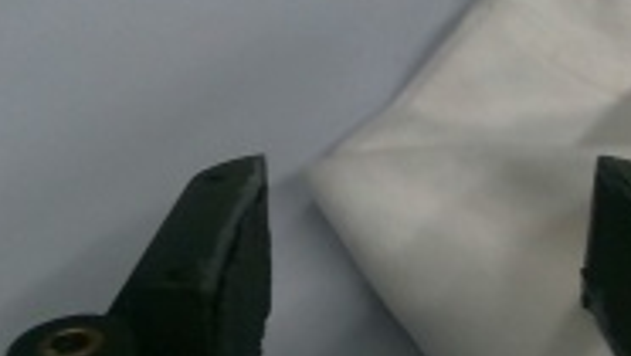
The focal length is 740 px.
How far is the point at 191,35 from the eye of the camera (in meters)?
0.171

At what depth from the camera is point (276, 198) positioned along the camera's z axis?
15.3 cm

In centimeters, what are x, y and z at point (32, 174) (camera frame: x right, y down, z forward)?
(-5.7, -0.1, 15.3)

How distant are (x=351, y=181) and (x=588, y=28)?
0.223 ft

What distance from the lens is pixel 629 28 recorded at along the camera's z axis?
0.161 meters

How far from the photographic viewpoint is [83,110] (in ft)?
0.527

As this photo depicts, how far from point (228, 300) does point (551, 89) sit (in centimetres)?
10.8

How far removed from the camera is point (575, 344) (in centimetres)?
10.5

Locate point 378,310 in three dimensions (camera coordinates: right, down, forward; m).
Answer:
(0.012, 0.026, 0.143)

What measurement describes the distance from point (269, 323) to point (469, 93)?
0.066 meters

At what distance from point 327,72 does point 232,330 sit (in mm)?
98

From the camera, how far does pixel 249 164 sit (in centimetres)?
10.2

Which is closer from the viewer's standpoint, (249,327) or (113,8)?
(249,327)

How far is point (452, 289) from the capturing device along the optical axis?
0.122 meters

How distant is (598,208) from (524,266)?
0.023m

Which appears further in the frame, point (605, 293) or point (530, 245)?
point (530, 245)

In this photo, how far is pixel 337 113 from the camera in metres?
0.163

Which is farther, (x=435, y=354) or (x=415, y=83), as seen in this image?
(x=415, y=83)

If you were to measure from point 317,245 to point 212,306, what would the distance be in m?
0.076

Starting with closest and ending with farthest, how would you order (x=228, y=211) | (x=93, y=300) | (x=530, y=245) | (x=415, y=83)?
(x=228, y=211)
(x=530, y=245)
(x=93, y=300)
(x=415, y=83)

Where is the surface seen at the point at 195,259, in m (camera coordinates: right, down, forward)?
(-0.012, 0.008, 0.078)

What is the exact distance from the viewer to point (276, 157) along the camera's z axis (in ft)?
0.517

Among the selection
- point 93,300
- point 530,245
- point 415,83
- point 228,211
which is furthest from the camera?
point 415,83
